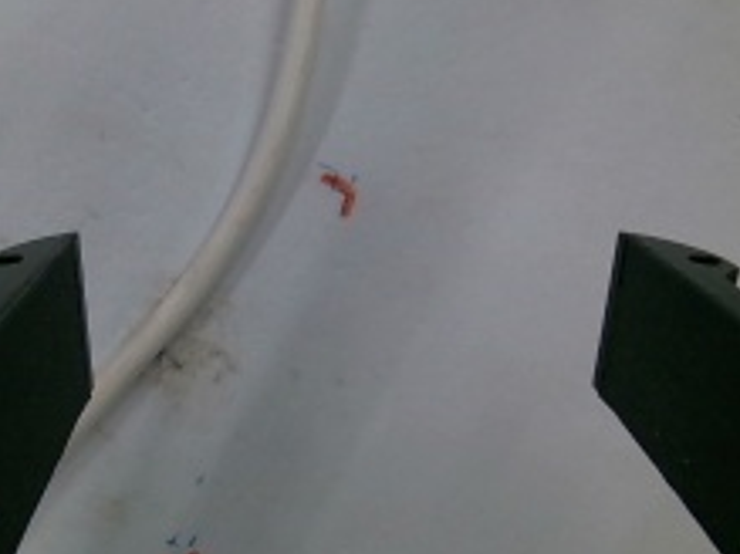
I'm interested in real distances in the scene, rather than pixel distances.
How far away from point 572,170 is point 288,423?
0.297 ft

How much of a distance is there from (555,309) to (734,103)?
0.066 metres

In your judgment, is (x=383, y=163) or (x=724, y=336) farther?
(x=383, y=163)

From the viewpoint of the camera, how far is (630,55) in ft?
0.599

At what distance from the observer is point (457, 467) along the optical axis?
0.589 feet

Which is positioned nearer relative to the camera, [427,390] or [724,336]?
[724,336]

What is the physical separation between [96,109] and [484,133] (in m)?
0.091

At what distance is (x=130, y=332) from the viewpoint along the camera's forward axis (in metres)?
0.166

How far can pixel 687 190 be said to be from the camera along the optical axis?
0.611 ft

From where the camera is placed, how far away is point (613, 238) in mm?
184

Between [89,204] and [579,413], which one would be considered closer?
[89,204]

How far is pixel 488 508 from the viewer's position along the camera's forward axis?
18.1cm

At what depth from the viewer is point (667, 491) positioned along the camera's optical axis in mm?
188

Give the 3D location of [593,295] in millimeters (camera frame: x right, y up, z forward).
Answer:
(53, -4, 183)

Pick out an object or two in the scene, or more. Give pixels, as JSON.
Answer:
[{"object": "white cable", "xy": [275, 153]}]

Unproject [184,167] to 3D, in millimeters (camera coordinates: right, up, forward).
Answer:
(-44, 26, 167)

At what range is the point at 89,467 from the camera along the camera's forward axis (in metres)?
0.165

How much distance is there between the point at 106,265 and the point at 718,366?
0.127 metres
